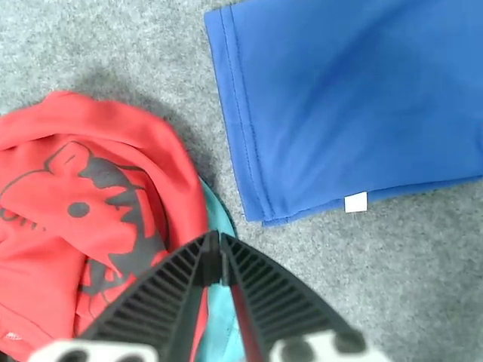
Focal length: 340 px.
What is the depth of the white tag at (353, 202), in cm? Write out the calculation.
Physical span ≈ 1.5 cm
Endpoints: (344, 202), (367, 202)
Apparent span = 367 − 344 = 23 px
Distance = focal length × physical span / apparent span = 340 × 1.5 / 23 = 22.2 cm
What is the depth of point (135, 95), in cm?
24.6
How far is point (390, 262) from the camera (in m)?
0.237
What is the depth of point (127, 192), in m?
0.200
